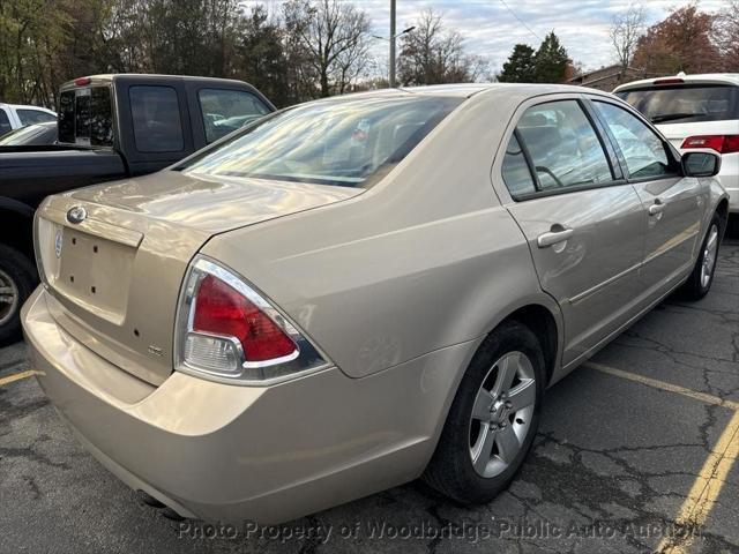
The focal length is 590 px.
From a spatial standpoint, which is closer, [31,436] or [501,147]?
[501,147]

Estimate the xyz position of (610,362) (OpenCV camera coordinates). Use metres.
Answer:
(1.50, 0.54, 3.67)

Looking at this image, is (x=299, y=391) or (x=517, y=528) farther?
(x=517, y=528)

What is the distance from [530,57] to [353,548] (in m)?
74.7

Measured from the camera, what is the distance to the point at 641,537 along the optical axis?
84.7 inches

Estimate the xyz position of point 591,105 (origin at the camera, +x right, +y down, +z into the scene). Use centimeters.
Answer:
(117, -90, 310)

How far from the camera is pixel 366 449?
1.77 metres

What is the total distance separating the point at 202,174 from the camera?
2537 mm

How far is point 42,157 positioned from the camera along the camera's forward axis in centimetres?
398

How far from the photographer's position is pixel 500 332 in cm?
216

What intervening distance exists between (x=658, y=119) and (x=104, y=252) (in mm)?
6316

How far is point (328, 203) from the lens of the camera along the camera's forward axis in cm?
187

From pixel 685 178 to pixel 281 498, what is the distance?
11.5ft

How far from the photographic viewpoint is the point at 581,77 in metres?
57.1

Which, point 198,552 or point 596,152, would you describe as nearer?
point 198,552

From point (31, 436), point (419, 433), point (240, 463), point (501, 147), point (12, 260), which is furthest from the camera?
point (12, 260)

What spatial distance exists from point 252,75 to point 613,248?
41.3 meters

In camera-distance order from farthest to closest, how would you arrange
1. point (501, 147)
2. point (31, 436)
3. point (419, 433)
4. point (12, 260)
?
point (12, 260) > point (31, 436) > point (501, 147) > point (419, 433)

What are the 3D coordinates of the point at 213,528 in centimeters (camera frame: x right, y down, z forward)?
(-59, 95, 222)

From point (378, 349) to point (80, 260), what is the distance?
1.12 metres

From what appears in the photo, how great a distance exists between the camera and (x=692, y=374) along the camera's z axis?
350cm

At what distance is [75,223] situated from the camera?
2.04 meters

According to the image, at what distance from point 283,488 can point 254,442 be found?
7.6 inches
